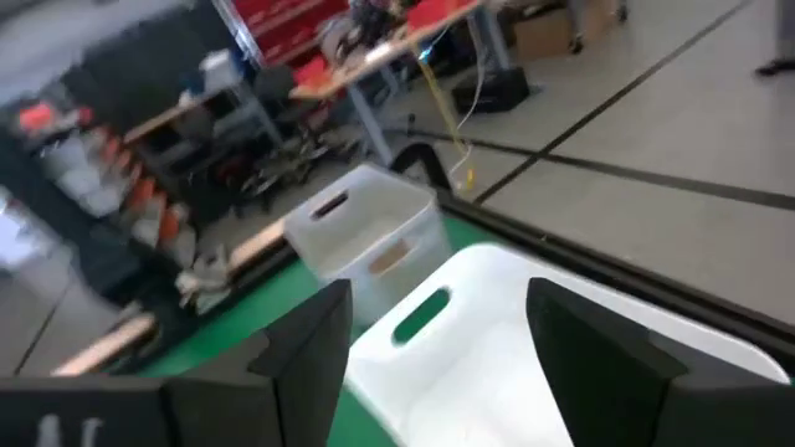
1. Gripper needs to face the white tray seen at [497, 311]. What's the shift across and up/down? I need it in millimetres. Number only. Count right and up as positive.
65, -115
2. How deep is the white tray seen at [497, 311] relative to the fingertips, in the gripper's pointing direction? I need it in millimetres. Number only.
171
